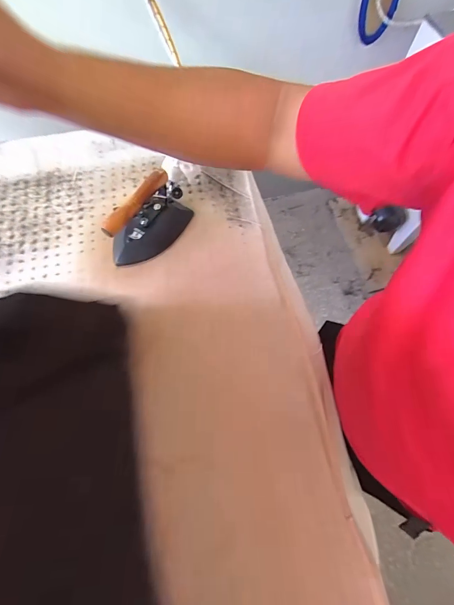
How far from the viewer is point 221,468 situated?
0.57 m

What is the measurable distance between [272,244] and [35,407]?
20.73 inches

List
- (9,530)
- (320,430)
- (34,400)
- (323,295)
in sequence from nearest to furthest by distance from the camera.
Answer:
1. (9,530)
2. (34,400)
3. (320,430)
4. (323,295)

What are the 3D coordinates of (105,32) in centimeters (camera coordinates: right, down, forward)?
(-32.5, -72.1, 82.2)

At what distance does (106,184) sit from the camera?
73.2cm

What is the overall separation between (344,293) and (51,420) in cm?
128.6

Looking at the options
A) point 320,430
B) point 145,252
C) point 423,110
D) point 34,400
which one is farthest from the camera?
point 145,252

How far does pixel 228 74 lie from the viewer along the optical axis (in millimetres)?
318

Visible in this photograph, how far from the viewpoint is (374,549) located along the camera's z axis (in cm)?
51.6

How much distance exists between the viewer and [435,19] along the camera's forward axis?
92.8cm

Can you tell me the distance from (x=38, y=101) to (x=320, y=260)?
1.44 metres

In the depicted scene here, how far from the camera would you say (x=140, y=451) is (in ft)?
1.86

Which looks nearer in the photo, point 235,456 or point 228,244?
point 235,456

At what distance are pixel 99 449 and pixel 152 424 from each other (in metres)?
0.09

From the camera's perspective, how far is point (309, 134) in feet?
0.94

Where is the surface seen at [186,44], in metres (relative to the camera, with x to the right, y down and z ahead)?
(-0.152, -0.969, 1.161)

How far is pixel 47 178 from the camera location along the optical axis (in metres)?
0.74

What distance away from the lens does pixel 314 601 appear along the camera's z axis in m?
0.48

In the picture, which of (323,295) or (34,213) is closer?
(34,213)

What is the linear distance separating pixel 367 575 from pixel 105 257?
68.8 centimetres

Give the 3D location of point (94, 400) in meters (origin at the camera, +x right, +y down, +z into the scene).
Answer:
(-0.232, 0.170, 0.577)

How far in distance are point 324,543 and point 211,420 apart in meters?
0.25
